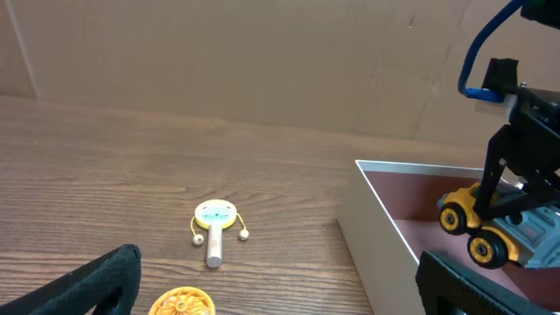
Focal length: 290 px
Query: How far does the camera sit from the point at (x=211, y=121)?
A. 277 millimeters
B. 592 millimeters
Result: B
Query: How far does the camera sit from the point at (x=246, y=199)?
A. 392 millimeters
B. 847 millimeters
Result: A
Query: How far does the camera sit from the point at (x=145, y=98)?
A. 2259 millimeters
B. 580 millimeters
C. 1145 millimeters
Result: B
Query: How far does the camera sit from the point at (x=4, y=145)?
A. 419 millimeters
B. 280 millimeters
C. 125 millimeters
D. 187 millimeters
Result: A
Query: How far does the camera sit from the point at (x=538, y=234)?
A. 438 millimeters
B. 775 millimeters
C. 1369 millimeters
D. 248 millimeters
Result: D
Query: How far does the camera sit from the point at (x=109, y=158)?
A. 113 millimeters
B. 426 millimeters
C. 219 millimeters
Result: B
